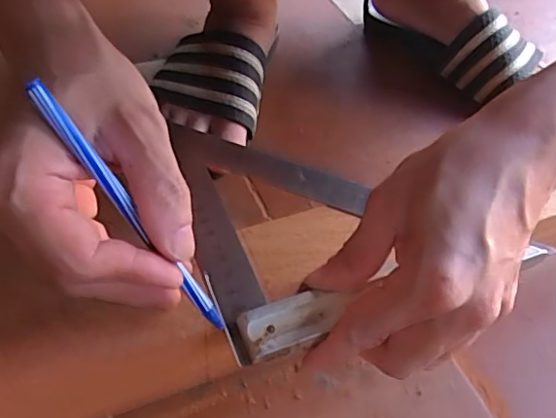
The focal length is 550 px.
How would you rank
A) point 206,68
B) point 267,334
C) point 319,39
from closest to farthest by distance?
point 267,334
point 206,68
point 319,39

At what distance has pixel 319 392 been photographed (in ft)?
1.199

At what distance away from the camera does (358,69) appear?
62.4 cm

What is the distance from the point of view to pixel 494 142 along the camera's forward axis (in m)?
0.241

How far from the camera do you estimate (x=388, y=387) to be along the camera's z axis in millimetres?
368

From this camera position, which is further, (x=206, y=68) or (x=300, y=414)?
(x=206, y=68)

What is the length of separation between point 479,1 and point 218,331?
458 mm

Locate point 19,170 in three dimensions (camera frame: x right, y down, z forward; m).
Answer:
(-0.101, -0.015, 0.220)

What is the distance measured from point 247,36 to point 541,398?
370 millimetres

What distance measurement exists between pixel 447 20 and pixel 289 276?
391 millimetres

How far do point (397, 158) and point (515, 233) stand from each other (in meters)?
0.287

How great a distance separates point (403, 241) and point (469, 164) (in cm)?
4.6

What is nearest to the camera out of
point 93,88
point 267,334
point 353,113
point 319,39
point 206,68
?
point 93,88

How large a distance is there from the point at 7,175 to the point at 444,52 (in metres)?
0.503

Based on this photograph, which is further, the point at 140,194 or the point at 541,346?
the point at 541,346

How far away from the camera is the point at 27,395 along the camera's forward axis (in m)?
0.262

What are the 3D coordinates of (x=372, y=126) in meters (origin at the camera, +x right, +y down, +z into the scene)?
(0.096, -0.083, 0.554)

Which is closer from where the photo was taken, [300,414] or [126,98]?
[126,98]

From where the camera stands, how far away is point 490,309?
0.242 meters

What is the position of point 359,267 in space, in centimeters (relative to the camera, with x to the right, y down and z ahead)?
(4.0, 2.9, 27.2)

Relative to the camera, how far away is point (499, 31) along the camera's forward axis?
54.9 centimetres

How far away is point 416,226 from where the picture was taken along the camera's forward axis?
0.798ft

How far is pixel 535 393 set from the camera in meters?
0.371
